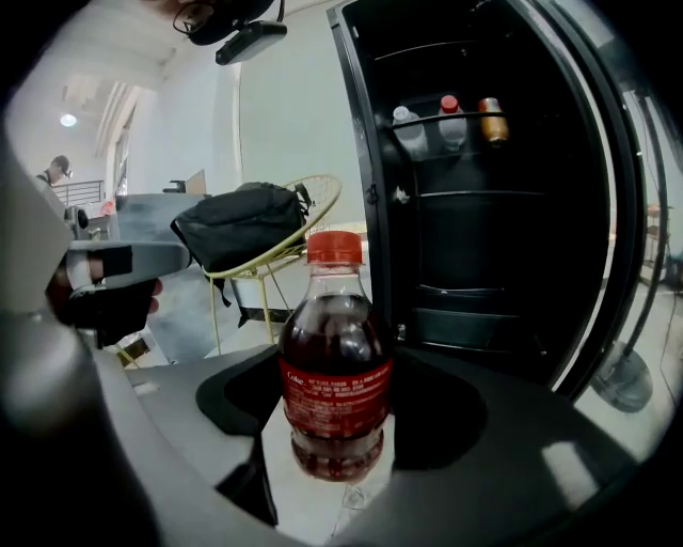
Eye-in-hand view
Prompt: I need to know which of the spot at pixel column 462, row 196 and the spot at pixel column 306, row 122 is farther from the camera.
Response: the spot at pixel column 306, row 122

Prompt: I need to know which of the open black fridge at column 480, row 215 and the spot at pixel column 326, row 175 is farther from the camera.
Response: the spot at pixel column 326, row 175

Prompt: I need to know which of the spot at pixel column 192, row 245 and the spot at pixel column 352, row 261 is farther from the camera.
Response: the spot at pixel column 192, row 245

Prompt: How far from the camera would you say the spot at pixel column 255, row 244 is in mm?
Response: 385 millimetres

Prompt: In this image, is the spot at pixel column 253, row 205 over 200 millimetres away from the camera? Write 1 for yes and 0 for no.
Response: 1

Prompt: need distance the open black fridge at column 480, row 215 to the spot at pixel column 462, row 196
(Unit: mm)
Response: 82 millimetres

